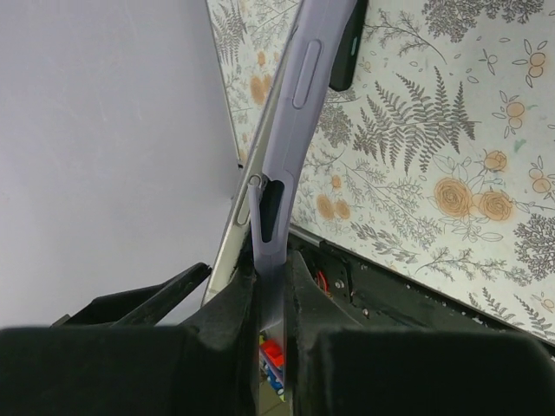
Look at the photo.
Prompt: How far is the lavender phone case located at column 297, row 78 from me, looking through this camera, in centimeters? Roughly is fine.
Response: Estimated at 10 cm.

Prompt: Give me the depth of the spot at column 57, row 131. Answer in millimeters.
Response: Approximately 659 mm.

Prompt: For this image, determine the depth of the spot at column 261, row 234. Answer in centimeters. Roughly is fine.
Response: Estimated at 12 cm.

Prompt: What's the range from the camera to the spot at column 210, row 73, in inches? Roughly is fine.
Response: Depth: 31 in.

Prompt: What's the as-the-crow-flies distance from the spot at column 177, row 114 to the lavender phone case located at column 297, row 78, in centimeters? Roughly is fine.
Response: Roughly 71 cm in a straight line.

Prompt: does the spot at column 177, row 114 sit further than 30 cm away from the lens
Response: Yes

